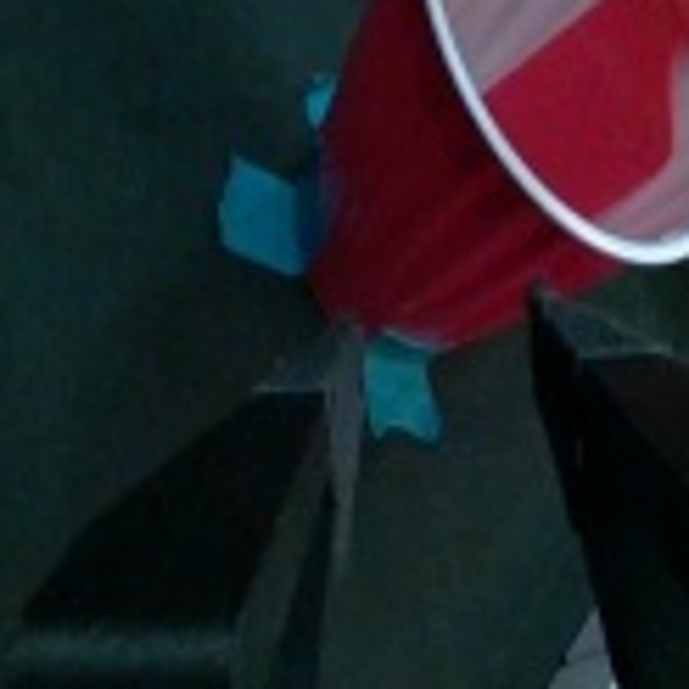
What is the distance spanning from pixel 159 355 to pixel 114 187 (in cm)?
4.5

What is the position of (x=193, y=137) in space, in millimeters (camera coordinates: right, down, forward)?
(-52, -54, 306)

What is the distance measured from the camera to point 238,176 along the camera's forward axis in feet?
1.00

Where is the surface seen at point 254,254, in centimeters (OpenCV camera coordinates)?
(-3.0, -2.3, 30.2)

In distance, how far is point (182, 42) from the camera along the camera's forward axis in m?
0.31

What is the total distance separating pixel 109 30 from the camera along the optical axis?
0.30m

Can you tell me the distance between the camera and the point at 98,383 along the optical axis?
0.27 metres

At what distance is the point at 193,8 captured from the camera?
12.55 inches

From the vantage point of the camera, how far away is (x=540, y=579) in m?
0.32

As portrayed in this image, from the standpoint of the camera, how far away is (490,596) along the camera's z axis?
0.31 metres

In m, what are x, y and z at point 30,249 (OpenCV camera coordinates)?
(-0.095, -0.022, 0.276)

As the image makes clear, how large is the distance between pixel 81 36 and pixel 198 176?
53mm

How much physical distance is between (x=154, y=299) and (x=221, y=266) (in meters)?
0.02

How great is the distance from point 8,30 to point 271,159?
0.09 meters

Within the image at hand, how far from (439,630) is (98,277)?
0.14 meters

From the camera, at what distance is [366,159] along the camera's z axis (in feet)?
0.80

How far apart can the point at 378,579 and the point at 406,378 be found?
0.05m

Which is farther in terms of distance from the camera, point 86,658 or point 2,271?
point 2,271

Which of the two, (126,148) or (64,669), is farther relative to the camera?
(126,148)

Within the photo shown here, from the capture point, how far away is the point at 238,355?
0.29 metres
